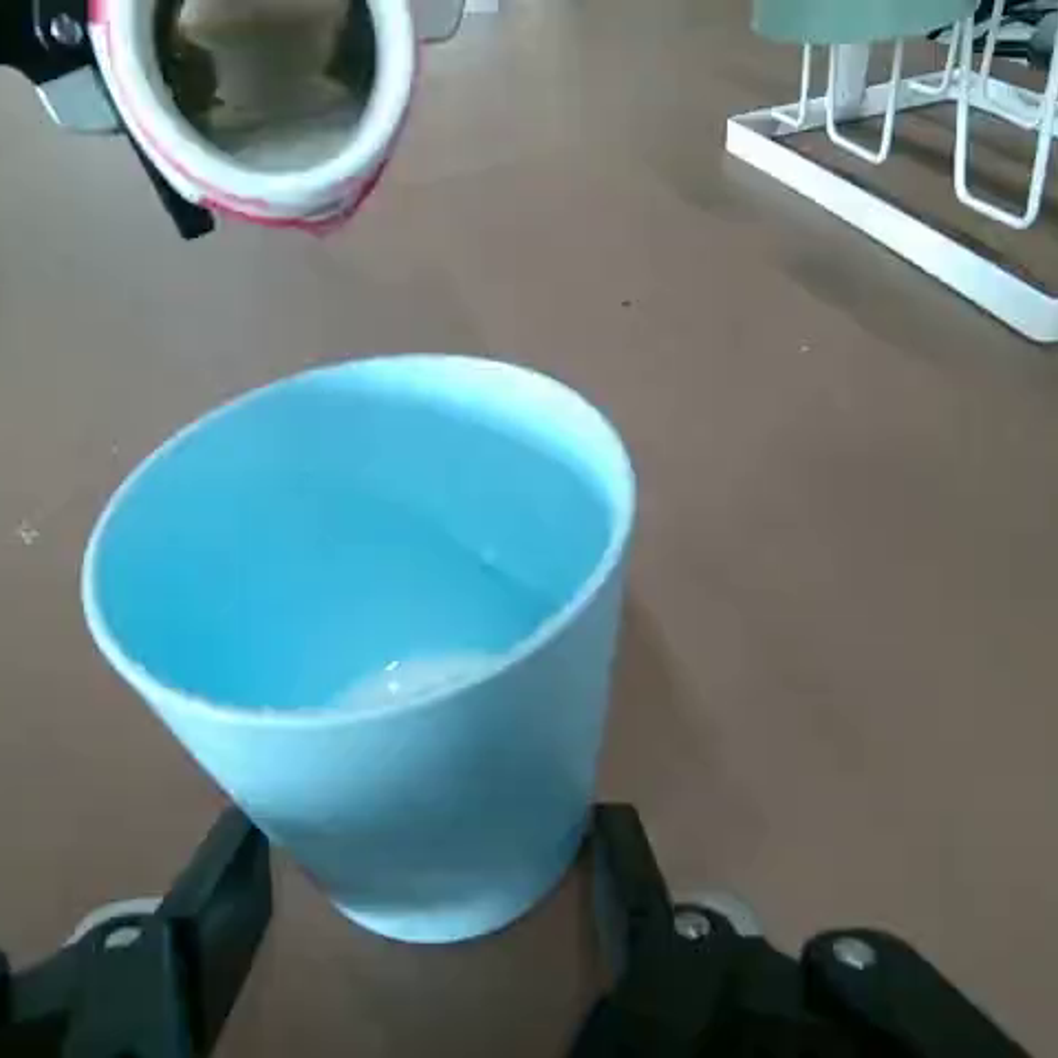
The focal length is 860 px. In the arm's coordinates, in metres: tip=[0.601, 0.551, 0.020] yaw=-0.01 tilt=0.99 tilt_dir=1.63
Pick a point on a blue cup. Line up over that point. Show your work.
Blue cup: at (415, 774)
Where the gripper would land: (447, 868)
Gap right in the image ~ 0.007 m, ignoring height (the point only appears left of the landing spot because of the viewpoint)
Gap up in the image ~ -0.024 m, ignoring height (the point only appears above the landing spot because of the viewpoint)
Image right, in the arm's axes = (cos(yaw), sin(yaw)) = (cos(-0.01), sin(-0.01)) = (1.000, -0.010)
Image up, in the arm's axes = (-sin(yaw), cos(yaw)) = (0.010, 1.000)
Move = gap right * image right + gap up * image up = 0.007 * (1.000, -0.010) + (-0.024) * (0.010, 1.000) = (0.007, -0.024) m
Target = tip + move = (0.601, 0.551) + (0.007, -0.024) = (0.608, 0.527) m
Length of the move = sqrt(0.007**2 + (-0.024)**2) = 0.025 m
Lined up to begin with (within 0.02 m)? 0.025 >= 0.02, so no
